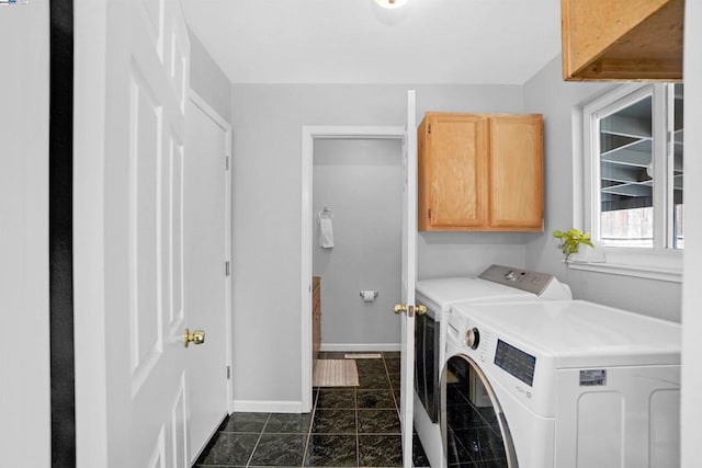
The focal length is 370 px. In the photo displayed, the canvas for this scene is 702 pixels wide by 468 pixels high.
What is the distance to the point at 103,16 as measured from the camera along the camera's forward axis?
48 centimetres

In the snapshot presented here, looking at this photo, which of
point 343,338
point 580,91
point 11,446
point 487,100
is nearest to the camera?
point 11,446

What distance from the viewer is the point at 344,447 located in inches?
87.7

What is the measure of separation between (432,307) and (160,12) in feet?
5.30

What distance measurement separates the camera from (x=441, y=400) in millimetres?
1644

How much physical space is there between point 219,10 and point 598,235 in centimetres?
229

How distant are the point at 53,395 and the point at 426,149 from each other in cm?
220

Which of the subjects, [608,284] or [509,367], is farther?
[608,284]

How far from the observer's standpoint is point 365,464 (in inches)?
82.0

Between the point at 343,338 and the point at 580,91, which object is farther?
the point at 343,338

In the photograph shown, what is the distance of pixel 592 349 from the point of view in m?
1.00

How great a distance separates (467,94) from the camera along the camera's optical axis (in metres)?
2.68

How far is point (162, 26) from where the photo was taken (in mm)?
880

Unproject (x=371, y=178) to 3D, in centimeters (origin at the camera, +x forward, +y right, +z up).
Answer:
(409, 23, 62)

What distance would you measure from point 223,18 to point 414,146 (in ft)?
3.85

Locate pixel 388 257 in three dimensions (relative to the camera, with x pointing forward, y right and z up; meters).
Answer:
(4.11, 0.42, -0.26)

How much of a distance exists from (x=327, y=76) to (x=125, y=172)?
2.24 metres

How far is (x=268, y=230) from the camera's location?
8.86 ft

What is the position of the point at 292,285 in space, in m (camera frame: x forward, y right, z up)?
(2.71, -0.43, -0.38)

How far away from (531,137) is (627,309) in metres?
1.17

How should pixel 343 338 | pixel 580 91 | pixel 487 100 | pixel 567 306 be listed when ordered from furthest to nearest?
pixel 343 338 → pixel 487 100 → pixel 580 91 → pixel 567 306

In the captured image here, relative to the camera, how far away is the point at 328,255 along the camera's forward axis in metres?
4.10

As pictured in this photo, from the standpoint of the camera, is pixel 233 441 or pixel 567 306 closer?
pixel 567 306
